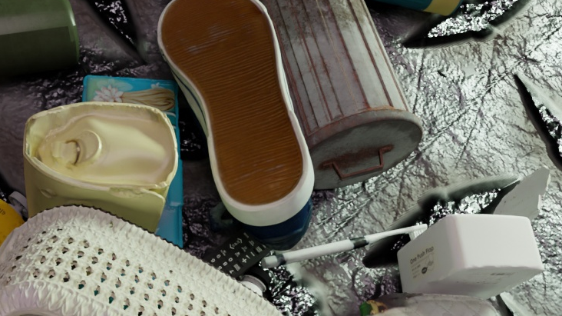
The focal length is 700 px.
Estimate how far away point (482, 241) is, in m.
0.62
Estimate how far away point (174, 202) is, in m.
0.63
